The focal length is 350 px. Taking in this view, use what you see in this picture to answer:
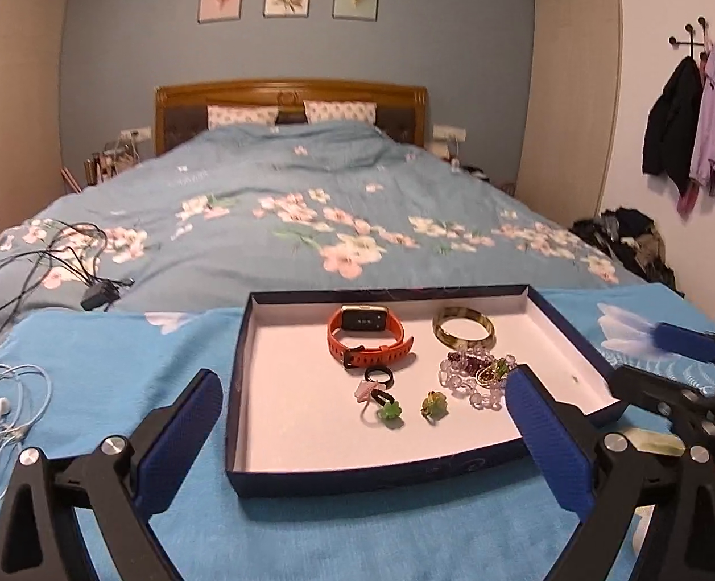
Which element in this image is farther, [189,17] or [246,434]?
[189,17]

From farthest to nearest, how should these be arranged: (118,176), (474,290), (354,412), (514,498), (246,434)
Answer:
(118,176)
(474,290)
(354,412)
(246,434)
(514,498)

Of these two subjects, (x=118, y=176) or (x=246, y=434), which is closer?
(x=246, y=434)

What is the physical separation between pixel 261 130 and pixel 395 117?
0.85 m

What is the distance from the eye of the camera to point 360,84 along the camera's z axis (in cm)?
195.3

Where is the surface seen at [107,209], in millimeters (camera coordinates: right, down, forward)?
(-760, -232, 845)

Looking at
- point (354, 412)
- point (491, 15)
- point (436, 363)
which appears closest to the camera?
point (354, 412)

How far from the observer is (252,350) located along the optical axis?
28.7cm

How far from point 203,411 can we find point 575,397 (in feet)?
0.94

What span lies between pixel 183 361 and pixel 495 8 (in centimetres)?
283.3

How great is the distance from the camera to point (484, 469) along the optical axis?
198mm

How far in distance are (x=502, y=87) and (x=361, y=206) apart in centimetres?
202.2

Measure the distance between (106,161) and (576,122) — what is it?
122.56 inches

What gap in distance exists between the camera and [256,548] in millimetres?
145

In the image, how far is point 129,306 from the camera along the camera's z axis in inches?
17.13

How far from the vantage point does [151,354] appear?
0.854 ft

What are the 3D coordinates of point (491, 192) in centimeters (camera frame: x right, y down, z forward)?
(50.2, -36.3, 121.2)

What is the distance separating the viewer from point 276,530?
0.16 metres

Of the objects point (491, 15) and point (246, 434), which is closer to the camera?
point (246, 434)

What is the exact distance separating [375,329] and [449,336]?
6.8 centimetres

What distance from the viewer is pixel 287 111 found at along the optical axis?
1919mm

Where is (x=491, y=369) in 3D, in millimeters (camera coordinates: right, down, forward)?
(114, 68, 280)

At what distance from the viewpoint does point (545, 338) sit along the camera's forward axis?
1.074ft
